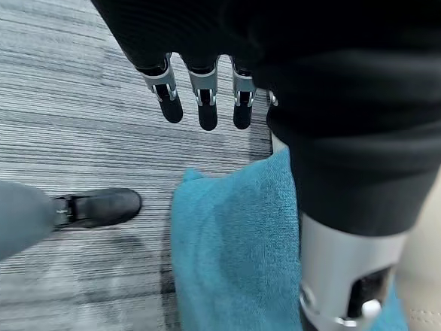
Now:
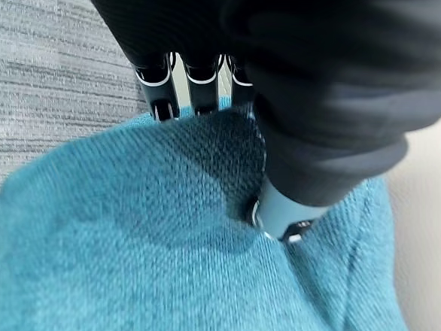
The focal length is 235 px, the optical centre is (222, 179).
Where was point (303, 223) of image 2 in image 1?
on the gripper
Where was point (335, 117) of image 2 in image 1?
on the gripper
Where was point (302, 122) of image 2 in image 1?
on the gripper
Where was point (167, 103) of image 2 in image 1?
on the gripper
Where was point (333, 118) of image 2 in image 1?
on the gripper
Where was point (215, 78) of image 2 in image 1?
on the gripper
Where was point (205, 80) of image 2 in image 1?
on the gripper
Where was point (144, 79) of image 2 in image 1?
on the gripper
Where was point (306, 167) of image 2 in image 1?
on the gripper
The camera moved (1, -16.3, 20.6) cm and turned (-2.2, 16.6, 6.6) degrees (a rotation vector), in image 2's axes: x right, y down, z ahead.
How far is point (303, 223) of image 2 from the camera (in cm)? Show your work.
In image 1: it moves with the camera, so can't triangulate
Estimated depth ~ 11.5 cm
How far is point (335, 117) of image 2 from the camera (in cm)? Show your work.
In image 1: it moves with the camera, so can't triangulate
Estimated depth ~ 5.8 cm
